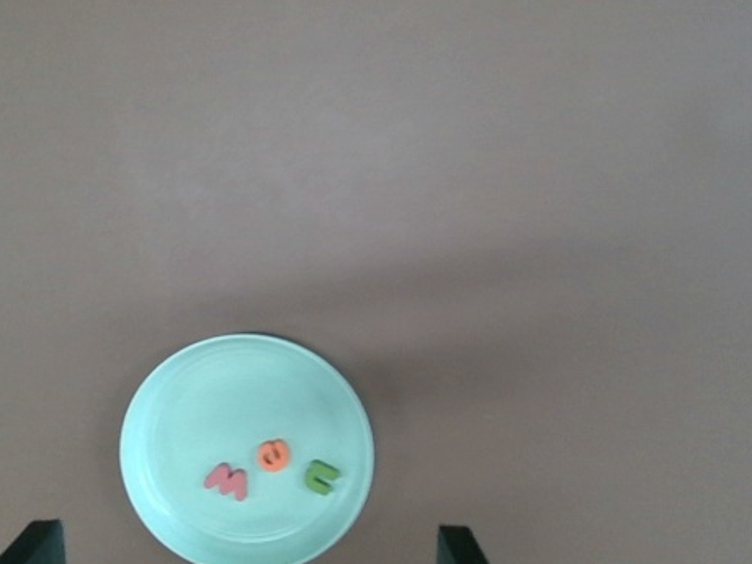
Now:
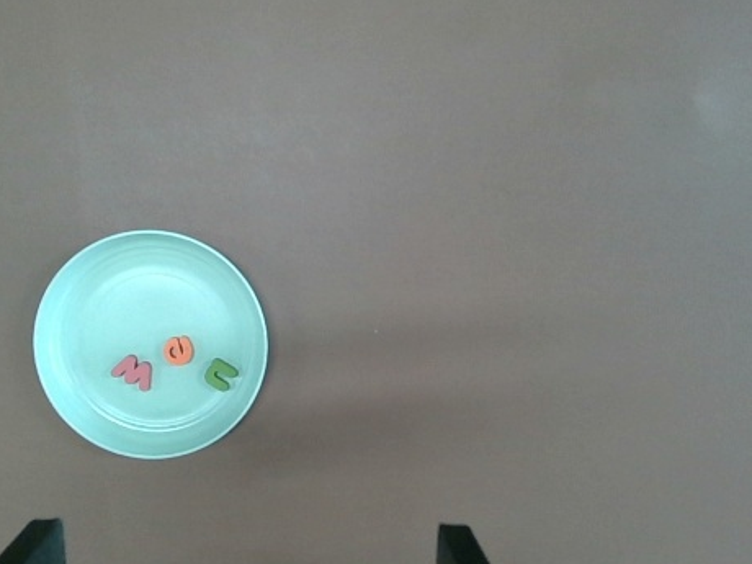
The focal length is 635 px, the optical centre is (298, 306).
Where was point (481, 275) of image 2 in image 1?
[604, 346]
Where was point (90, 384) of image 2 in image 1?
[183, 498]
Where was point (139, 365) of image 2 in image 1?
[233, 473]
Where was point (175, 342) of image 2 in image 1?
[270, 447]
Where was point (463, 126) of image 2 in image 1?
[573, 183]
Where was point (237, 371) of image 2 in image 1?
[339, 472]
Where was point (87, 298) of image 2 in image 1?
[172, 407]
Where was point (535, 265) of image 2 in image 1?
[666, 330]
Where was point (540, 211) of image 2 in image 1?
[668, 269]
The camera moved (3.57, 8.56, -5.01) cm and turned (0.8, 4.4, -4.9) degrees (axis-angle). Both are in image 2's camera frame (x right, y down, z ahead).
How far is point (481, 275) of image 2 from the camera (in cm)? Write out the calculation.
In image 1: (604, 346)
Lens distortion: small
With the camera's turn undone = (604, 346) rotated by (-0.8, -4.4, 4.9) degrees = (542, 377)
Parallax in y = 377 - 275 = 102 px
Pixels from centre = 377 - 306 = 71 px
Depth = (focal length * move down - pixels from centre * move ahead) / parallax = (635 * 8.56 - 71 * (-5.01)) / 102 = (5435.6 - (-355.71)) / 102 = 5791.31 / 102 = 56.8 cm
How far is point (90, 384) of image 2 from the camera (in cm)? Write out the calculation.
In image 1: (183, 498)
Lens distortion: small
With the camera's turn undone = (183, 498) rotated by (-0.8, -4.4, 4.9) degrees = (114, 498)
Parallax in y = 498 - 384 = 114 px
Pixels from centre = 498 - 306 = 192 px
Depth = (focal length * move down - pixels from centre * move ahead) / parallax = (635 * 8.56 - 192 * (-5.01)) / 114 = (5435.6 - (-961.92)) / 114 = 6397.52 / 114 = 56.1 cm
